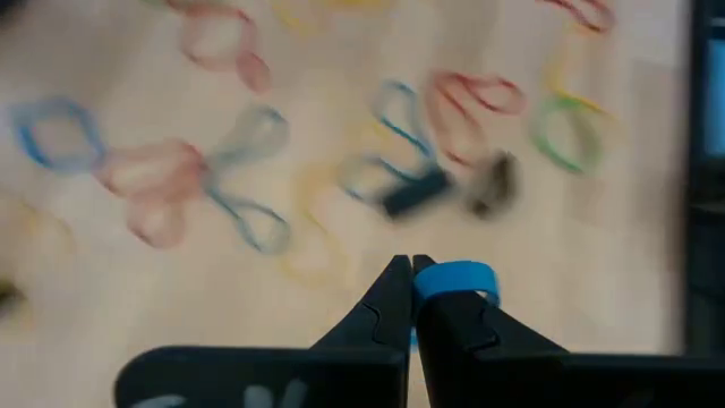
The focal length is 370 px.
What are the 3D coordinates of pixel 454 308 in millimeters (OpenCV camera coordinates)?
(17, 20, 72)

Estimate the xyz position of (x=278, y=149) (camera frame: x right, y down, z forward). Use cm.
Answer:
(-6.9, -4.7, 28.9)

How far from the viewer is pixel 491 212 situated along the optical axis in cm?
28.9

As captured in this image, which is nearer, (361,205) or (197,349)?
(197,349)

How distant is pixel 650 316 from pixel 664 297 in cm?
2.1

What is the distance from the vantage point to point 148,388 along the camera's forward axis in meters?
0.04

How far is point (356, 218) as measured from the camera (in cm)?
27.8

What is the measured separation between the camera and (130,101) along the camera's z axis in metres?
0.29

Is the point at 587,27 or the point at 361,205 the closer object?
the point at 361,205

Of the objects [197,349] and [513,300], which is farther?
[513,300]

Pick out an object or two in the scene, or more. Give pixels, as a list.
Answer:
- blue rubber band (458, 278)

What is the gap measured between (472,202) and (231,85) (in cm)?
21.8

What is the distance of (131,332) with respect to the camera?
242 mm

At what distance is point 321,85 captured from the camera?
30.9 cm

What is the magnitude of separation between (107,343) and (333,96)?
9.53 inches

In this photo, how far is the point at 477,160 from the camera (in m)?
0.30

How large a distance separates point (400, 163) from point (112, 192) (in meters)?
0.22

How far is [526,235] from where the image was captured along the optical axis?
0.29 m
